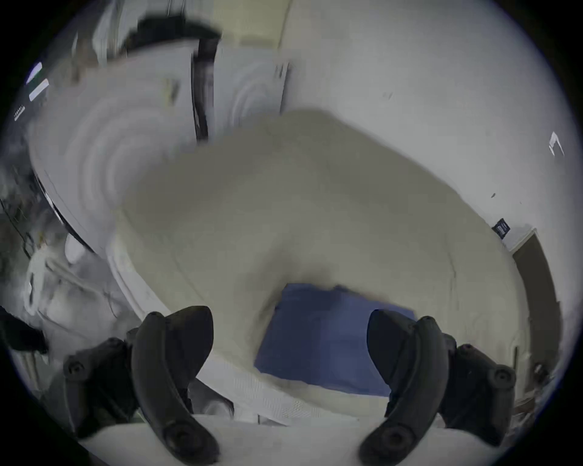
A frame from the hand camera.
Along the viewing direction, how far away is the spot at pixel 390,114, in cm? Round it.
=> roughly 75 centimeters
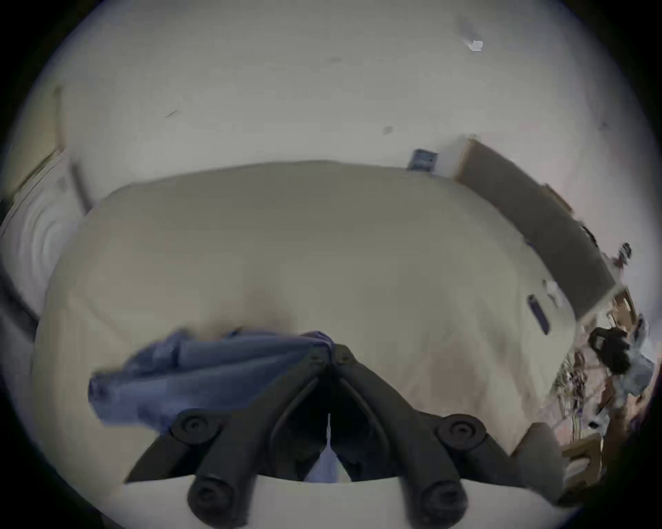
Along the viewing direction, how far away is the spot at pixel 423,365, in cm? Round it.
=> roughly 29 centimeters
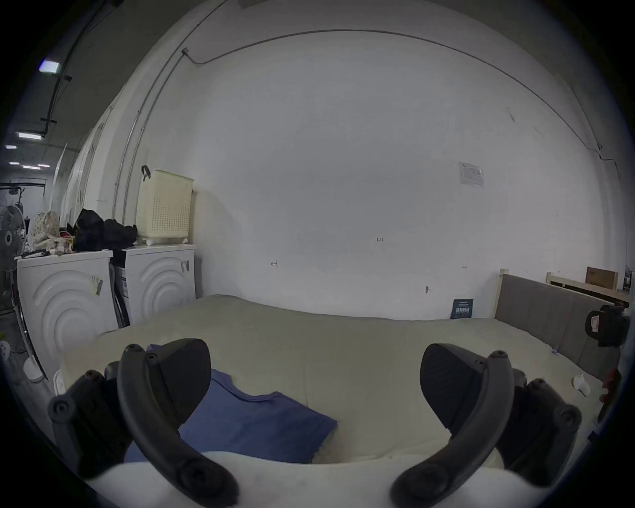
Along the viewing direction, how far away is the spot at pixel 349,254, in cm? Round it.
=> roughly 112 centimeters
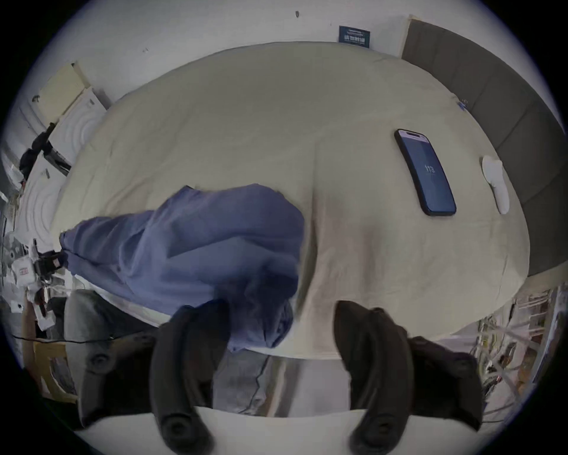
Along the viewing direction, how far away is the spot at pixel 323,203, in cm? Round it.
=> roughly 18 centimeters
